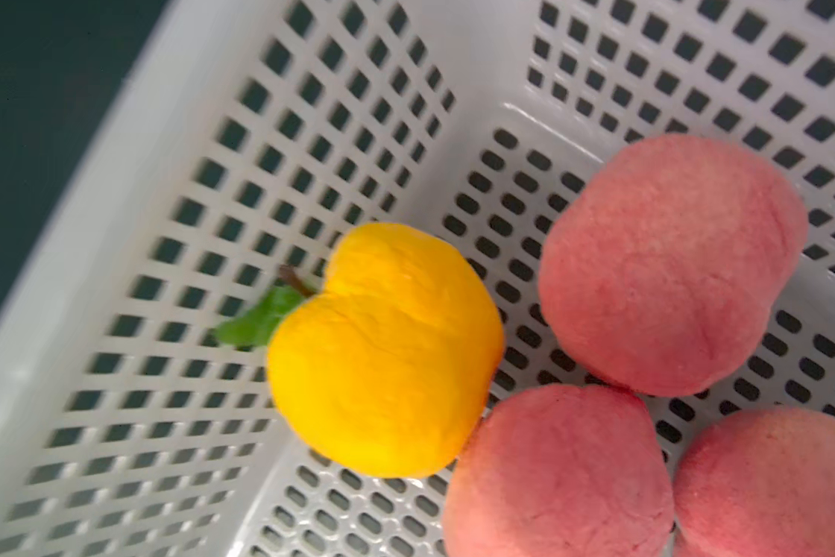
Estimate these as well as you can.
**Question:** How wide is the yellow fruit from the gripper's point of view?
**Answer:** About 5.8cm

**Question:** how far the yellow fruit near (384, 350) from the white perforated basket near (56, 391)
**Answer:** About 7.9cm

